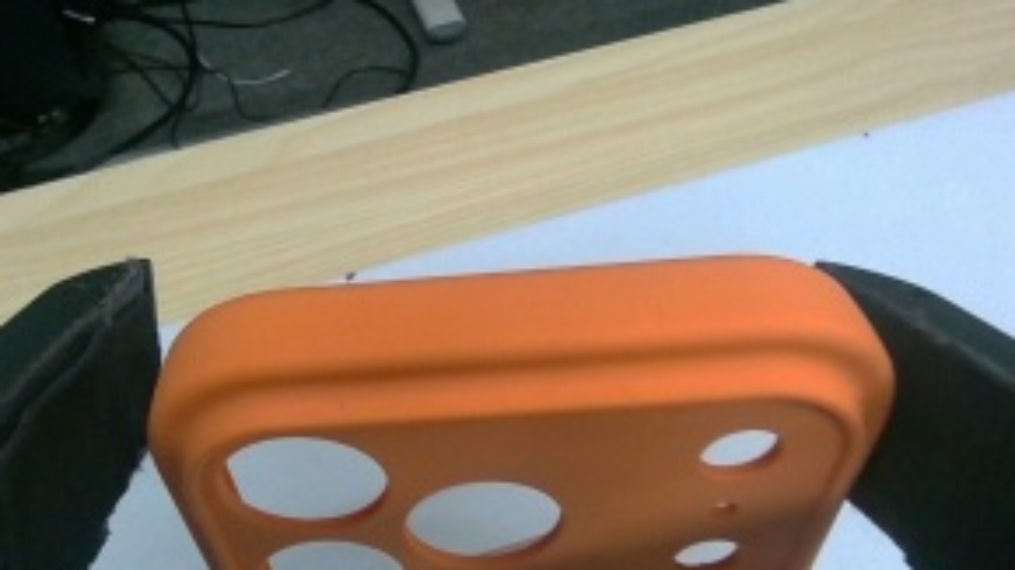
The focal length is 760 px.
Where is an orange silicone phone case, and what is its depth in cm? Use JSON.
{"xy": [635, 407], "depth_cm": 6.9}
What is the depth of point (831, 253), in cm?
25.2
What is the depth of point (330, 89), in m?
1.304
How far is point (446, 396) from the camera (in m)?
0.069
